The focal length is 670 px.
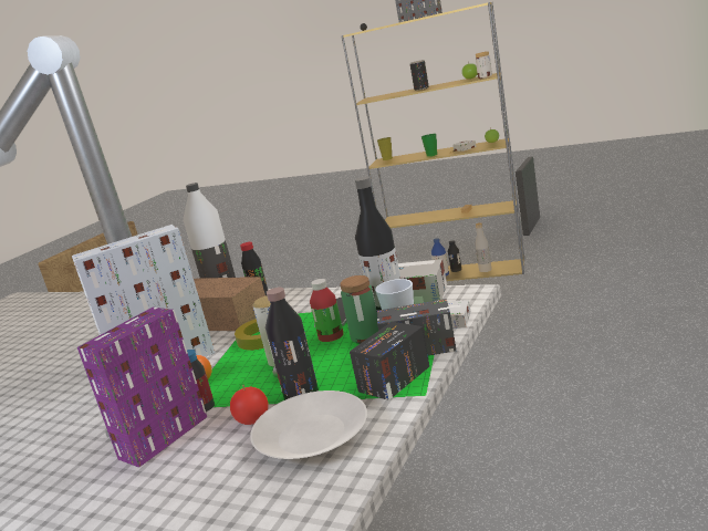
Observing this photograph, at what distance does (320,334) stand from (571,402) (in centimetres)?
104.5

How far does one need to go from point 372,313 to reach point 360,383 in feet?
0.66

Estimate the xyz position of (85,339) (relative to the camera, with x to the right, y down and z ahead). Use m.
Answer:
(-0.675, 0.185, 1.656)

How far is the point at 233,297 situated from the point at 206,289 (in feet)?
0.39

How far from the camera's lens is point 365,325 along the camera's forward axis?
4.250 ft

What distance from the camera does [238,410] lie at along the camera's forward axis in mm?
1083

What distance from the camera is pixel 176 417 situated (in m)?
1.11

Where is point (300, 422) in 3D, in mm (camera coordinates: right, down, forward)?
(-87, 254, 1081)

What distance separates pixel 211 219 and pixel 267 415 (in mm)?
683

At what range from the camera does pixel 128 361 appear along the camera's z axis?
1.03 m

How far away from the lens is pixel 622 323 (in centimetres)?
246.1

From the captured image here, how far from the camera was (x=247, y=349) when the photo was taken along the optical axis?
4.583 feet

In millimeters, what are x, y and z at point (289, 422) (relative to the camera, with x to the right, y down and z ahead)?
(-106, 255, 1084)

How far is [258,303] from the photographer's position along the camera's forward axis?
1.26 metres

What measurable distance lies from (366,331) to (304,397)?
0.23 m

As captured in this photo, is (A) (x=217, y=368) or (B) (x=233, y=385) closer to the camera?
(B) (x=233, y=385)

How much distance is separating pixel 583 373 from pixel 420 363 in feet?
4.03

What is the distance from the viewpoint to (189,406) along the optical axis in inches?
44.45

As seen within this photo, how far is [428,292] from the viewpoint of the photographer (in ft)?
4.69
